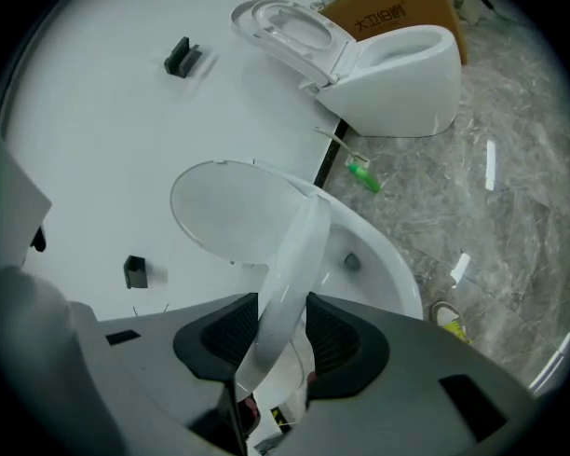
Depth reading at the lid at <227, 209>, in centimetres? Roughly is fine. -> Roughly 42 centimetres from the viewpoint.
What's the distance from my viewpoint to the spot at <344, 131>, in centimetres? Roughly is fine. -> It's 85 centimetres away.
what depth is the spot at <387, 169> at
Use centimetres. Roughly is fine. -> The depth is 60 centimetres.
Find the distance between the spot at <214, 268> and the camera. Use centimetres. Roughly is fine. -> Close to 84 centimetres.
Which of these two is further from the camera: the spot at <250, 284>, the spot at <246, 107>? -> The spot at <250, 284> lies farther out.
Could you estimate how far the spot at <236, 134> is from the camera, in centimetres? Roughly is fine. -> 60 centimetres from the camera.
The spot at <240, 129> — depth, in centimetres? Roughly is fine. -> Roughly 59 centimetres from the viewpoint.
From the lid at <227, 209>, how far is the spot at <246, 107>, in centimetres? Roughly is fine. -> Looks like 55 centimetres.
